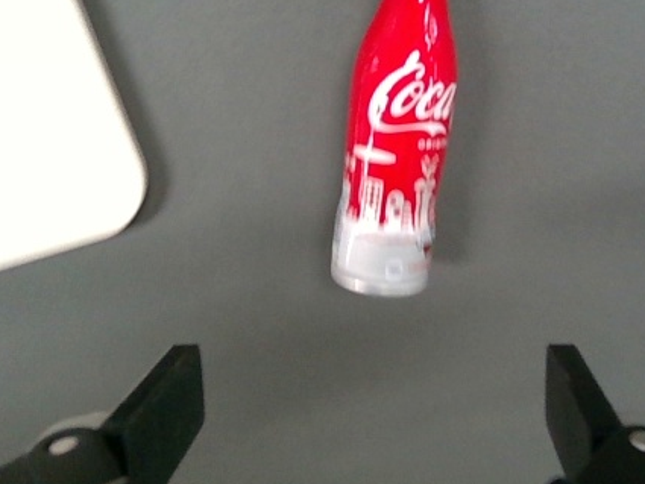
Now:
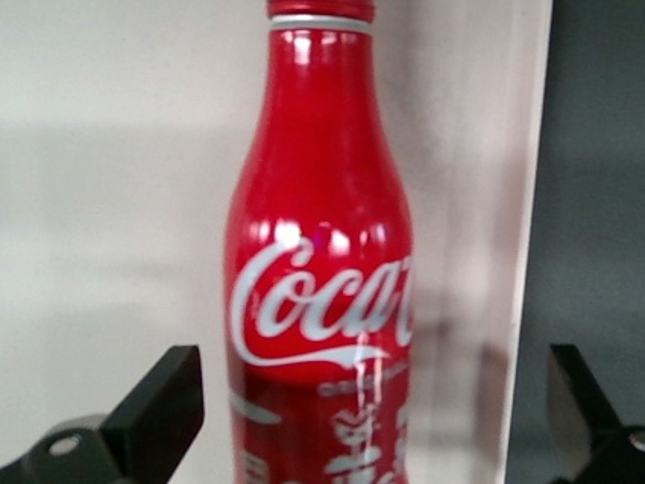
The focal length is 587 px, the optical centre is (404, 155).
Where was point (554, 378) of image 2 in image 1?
on the gripper
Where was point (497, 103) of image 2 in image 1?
out of view
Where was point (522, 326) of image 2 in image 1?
[79, 0]
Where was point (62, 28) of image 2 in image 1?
out of view
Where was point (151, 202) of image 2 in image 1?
out of view
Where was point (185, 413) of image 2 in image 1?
on the gripper
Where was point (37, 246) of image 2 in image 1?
out of view
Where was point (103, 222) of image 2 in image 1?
out of view
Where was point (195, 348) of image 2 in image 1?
on the gripper
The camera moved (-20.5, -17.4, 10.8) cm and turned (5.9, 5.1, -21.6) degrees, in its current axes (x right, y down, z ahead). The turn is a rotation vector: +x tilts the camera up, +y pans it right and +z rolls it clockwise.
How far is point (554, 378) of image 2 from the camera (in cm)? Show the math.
In image 1: it moves with the camera, so can't triangulate
Depth by eye ≈ 12.4 cm
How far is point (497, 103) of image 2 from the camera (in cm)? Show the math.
In image 1: out of view, so can't triangulate
Depth by eye ≈ 19.3 cm
